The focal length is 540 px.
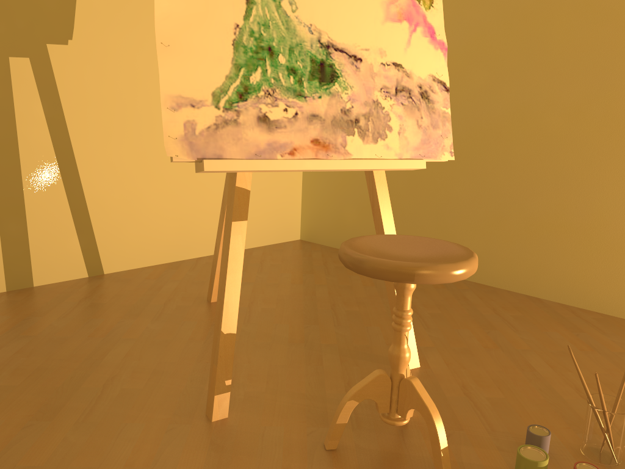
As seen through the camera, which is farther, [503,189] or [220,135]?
[503,189]

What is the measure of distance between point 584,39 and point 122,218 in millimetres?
2498

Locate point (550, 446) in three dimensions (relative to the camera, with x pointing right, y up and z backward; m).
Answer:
(0.66, -0.59, -1.50)

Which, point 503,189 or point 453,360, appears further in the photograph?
point 503,189

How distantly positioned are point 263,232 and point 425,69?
206 cm

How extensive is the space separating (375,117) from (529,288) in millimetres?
1592

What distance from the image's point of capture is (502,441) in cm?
151

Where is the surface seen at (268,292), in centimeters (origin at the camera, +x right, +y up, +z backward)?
(-22, -29, -275)

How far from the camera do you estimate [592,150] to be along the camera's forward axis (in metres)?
2.58

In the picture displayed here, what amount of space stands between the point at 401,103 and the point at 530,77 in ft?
4.11

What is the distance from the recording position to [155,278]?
291 cm

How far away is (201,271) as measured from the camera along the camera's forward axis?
3.07 meters

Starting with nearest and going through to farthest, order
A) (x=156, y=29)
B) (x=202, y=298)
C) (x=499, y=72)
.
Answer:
(x=156, y=29) → (x=202, y=298) → (x=499, y=72)

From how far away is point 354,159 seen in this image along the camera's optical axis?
172cm

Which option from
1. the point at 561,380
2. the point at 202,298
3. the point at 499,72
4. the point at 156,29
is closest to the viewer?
the point at 156,29

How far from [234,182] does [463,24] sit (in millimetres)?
1986

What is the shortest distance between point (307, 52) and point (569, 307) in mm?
1906

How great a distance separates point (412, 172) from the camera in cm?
328

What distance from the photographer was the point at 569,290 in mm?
2727

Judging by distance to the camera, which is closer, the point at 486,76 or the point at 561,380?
the point at 561,380

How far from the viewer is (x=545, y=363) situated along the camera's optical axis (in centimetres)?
203

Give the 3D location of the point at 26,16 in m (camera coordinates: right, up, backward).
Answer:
(-1.30, 0.99, -2.46)

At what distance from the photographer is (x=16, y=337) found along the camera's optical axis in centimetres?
207
